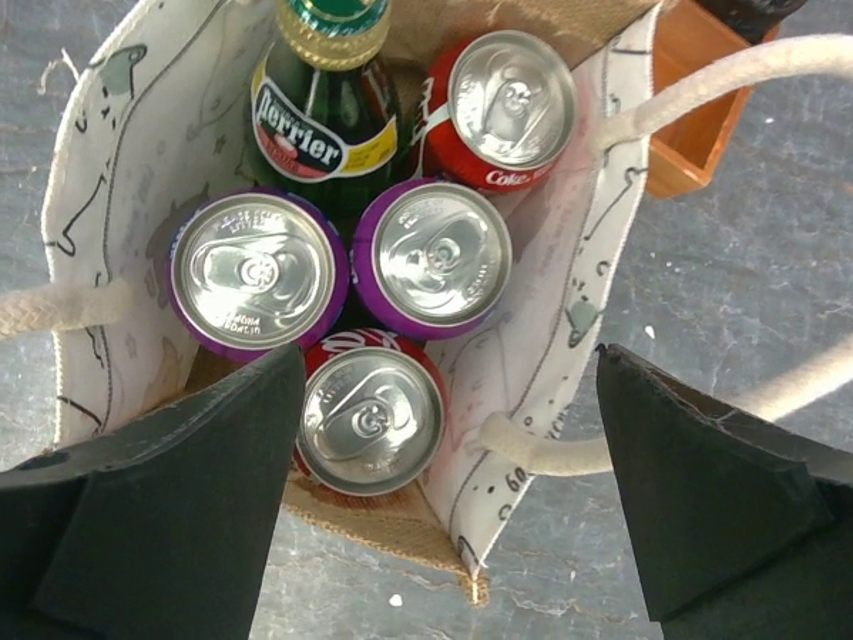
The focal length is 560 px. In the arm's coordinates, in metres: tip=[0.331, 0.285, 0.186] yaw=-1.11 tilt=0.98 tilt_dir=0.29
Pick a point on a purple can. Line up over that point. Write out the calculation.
Purple can: pixel (432, 251)
Spot straight below the gripper: (412, 356)
Error right in the image: about 0.007 m
Error up in the image: about 0.039 m
Image right, in the arm's axes = (cos(yaw), sin(yaw)) = (cos(-1.11), sin(-1.11)) = (0.445, -0.896)
Image up, in the arm's axes = (-sin(yaw), cos(yaw)) = (0.896, 0.445)
Move = error right * image right + error up * image up = 0.007 * (0.445, -0.896) + 0.039 * (0.896, 0.445) = (0.038, 0.011) m
Target = tip + move = (0.331, 0.285) + (0.038, 0.011) = (0.369, 0.296) m
Distance to move = sqrt(0.038^2 + 0.011^2) = 0.040 m
Already lined up (within 0.02 m)? 0.040 >= 0.02, so no
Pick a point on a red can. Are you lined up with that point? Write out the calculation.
Red can: pixel (494, 113)
Spot straight below the gripper: (412, 356)
Error right in the image: about 0.030 m
Error up in the image: about 0.091 m
Image right, in the arm's axes = (cos(yaw), sin(yaw)) = (cos(-1.11), sin(-1.11)) = (0.445, -0.896)
Image up, in the arm's axes = (-sin(yaw), cos(yaw)) = (0.896, 0.445)
Move = error right * image right + error up * image up = 0.030 * (0.445, -0.896) + 0.091 * (0.896, 0.445) = (0.095, 0.014) m
Target = tip + move = (0.331, 0.285) + (0.095, 0.014) = (0.426, 0.299) m
Distance to move = sqrt(0.095^2 + 0.014^2) = 0.096 m
Lined up (within 0.02 m)? 0.096 >= 0.02, so no
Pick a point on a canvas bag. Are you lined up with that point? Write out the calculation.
Canvas bag: pixel (147, 148)
Spot straight below the gripper: (412, 356)
Error right in the image: about -0.086 m
Error up in the image: about 0.064 m
Image right, in the arm's axes = (cos(yaw), sin(yaw)) = (cos(-1.11), sin(-1.11)) = (0.445, -0.896)
Image up, in the arm's axes = (-sin(yaw), cos(yaw)) = (0.896, 0.445)
Move = error right * image right + error up * image up = -0.086 * (0.445, -0.896) + 0.064 * (0.896, 0.445) = (0.019, 0.106) m
Target = tip + move = (0.331, 0.285) + (0.019, 0.106) = (0.350, 0.391) m
Distance to move = sqrt(0.019^2 + 0.106^2) = 0.108 m
Lined up (within 0.02 m)? 0.108 >= 0.02, so no
